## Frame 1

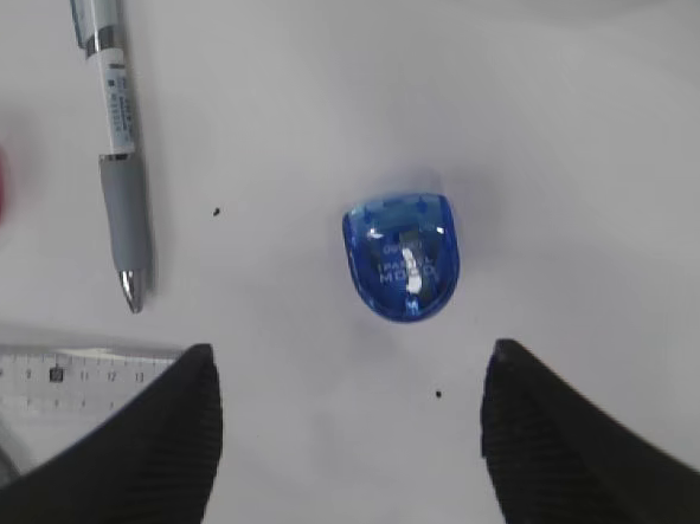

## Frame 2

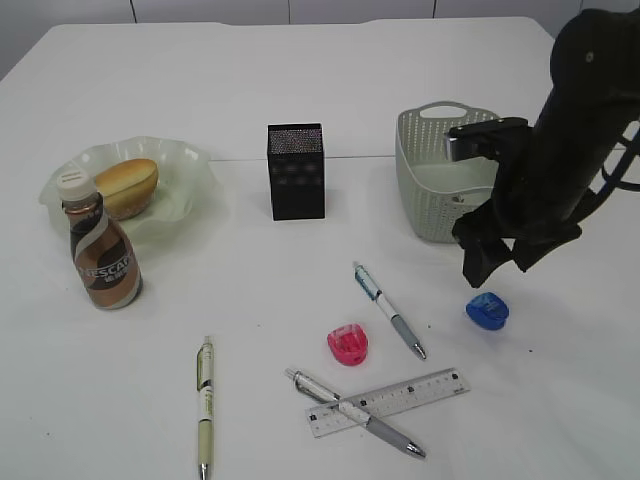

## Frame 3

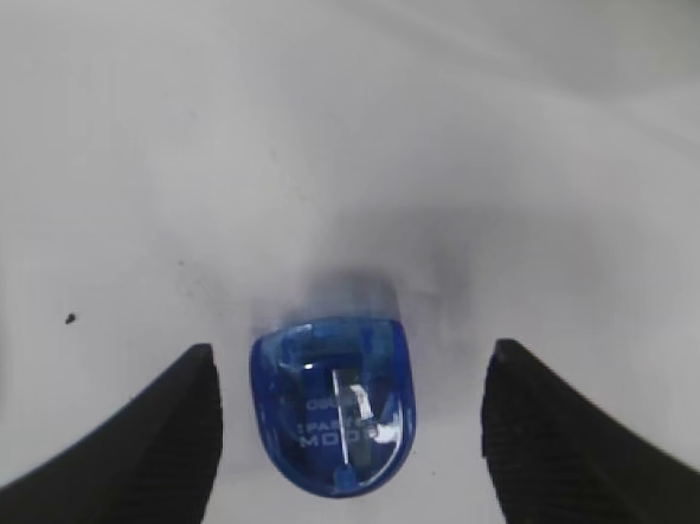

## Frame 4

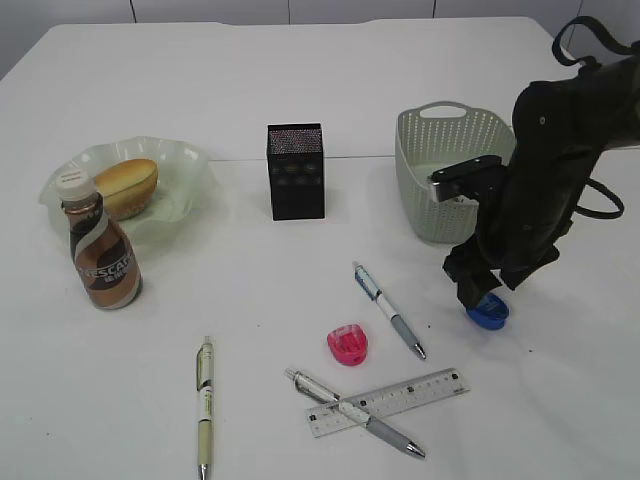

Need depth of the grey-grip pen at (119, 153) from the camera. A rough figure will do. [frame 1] 19 centimeters
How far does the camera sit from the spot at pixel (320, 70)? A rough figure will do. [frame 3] 13 centimeters
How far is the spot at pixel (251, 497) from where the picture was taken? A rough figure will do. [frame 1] 23 centimeters
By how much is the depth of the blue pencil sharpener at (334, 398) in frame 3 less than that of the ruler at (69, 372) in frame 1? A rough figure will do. 9 centimeters
